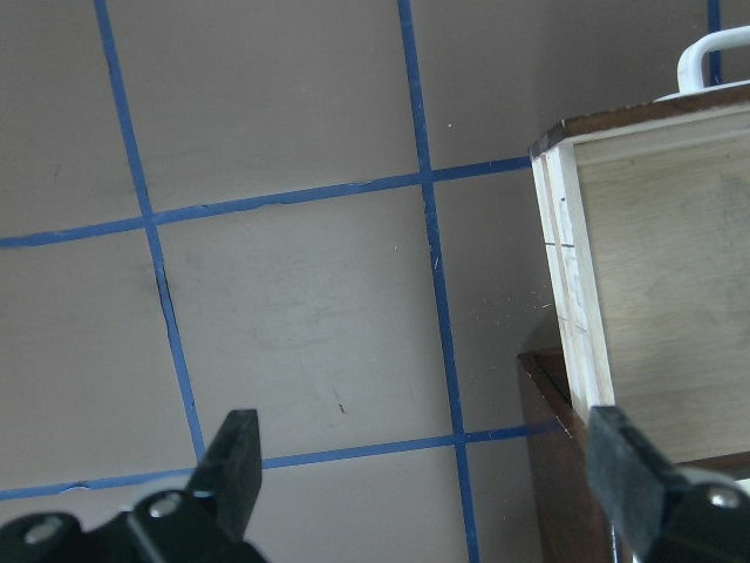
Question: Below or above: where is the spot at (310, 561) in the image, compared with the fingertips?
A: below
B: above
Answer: A

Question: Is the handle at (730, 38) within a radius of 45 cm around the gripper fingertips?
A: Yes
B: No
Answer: A

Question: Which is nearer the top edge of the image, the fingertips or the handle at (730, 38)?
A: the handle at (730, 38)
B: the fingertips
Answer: A

